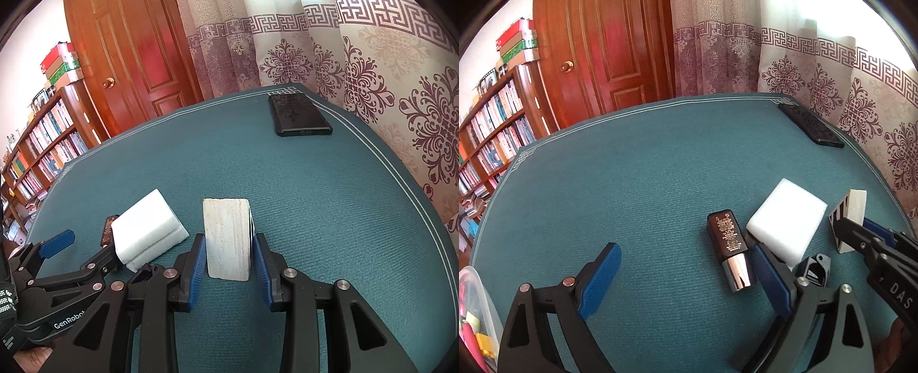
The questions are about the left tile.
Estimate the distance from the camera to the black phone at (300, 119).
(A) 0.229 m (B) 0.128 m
A
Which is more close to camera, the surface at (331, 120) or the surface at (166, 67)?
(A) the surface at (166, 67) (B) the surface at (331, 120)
B
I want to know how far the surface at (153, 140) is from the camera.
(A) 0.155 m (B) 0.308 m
B
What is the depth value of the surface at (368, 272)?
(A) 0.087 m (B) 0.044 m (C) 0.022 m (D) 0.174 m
A
